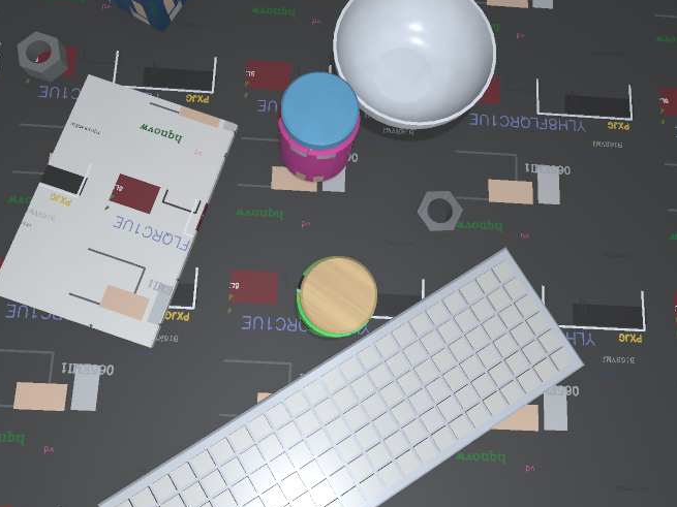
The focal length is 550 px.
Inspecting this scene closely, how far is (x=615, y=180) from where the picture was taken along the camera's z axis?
569 mm

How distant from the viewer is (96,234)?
0.51 metres

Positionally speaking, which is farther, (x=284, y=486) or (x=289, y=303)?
(x=289, y=303)

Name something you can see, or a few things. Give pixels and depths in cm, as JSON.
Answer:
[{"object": "nut", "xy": [445, 203], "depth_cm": 53.8}, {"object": "jar", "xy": [336, 296], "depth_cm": 40.3}, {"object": "keyboard", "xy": [357, 421], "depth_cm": 49.6}, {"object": "book", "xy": [117, 211], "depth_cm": 51.3}]

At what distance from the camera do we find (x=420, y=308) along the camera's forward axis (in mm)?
519

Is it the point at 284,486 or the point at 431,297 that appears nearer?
the point at 284,486

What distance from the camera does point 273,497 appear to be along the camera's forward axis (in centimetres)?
48.0

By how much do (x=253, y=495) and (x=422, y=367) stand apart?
0.606 ft

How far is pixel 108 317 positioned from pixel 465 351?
0.33 meters

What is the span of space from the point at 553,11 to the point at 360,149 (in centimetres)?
26.4

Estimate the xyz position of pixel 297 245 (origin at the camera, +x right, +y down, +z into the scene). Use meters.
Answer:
(-0.040, -0.008, 0.532)

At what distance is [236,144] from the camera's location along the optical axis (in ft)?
1.78

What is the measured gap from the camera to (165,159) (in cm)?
52.4

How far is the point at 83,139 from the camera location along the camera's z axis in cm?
52.0

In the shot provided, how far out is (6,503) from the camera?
1.563 ft

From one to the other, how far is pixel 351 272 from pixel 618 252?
309 millimetres

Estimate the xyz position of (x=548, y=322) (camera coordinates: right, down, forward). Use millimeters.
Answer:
(197, 65, 527)
